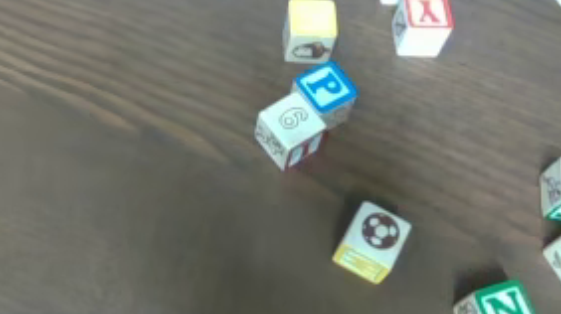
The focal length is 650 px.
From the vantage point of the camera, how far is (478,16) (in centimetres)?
48.2

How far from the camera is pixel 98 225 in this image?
0.370m

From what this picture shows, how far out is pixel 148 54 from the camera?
0.430 meters

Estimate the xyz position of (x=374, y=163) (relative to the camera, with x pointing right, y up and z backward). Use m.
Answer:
(0.059, -0.005, -0.413)

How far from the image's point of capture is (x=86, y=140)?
15.54 inches

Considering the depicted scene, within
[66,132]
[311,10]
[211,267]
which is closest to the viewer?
[211,267]

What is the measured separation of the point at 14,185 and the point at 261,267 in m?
0.153

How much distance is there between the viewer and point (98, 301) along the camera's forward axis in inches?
13.77

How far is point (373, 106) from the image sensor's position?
0.433 m

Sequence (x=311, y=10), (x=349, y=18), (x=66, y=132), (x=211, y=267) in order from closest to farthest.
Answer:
(x=211, y=267)
(x=66, y=132)
(x=311, y=10)
(x=349, y=18)

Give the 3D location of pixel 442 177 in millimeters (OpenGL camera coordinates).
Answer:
(102, -13, -414)

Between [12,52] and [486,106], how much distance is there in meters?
0.317

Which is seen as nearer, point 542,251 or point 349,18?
point 542,251

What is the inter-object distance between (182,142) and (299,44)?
0.100m

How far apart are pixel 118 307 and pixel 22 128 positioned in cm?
13.0

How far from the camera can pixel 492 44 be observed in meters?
0.471

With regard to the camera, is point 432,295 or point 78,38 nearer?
point 432,295

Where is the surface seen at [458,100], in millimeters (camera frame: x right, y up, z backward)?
(120, 38, -445)

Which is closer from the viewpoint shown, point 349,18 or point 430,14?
point 430,14

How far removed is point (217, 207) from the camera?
385 mm

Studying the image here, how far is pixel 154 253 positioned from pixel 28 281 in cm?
7.0

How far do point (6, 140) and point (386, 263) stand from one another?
23.7 cm

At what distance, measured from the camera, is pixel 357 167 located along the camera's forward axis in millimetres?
409
